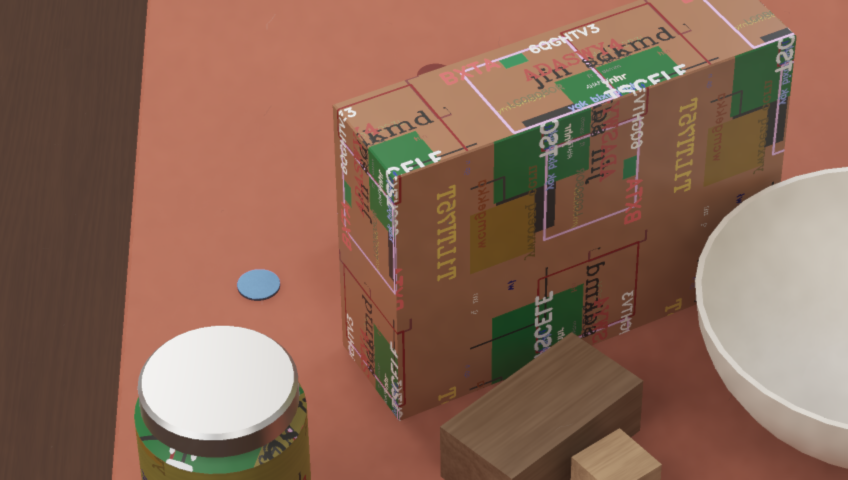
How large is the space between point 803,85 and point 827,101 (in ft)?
0.062

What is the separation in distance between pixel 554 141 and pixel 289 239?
22.2 centimetres

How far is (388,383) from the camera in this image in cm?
129.1

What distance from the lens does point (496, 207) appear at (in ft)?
4.051

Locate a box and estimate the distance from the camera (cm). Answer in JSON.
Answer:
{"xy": [549, 189], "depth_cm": 124.5}

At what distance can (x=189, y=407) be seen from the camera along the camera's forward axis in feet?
3.731

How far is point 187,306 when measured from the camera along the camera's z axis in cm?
136.0

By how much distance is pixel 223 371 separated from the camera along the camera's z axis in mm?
1153

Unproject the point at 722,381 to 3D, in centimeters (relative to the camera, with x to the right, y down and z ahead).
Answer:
(15.1, 7.2, 131.5)

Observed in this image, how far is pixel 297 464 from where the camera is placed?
3.811 feet

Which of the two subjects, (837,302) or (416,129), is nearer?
(416,129)

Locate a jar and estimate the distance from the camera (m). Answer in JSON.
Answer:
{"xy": [221, 409], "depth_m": 1.136}

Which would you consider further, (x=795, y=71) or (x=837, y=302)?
(x=795, y=71)

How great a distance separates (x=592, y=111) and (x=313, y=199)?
0.798 feet

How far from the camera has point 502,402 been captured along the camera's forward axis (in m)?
1.257

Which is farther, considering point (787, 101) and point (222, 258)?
point (222, 258)

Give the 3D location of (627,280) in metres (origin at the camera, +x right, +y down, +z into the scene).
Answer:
(0.103, 0.021, 1.316)

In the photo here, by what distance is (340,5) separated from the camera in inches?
61.12

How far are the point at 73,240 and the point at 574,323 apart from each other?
60.13 inches
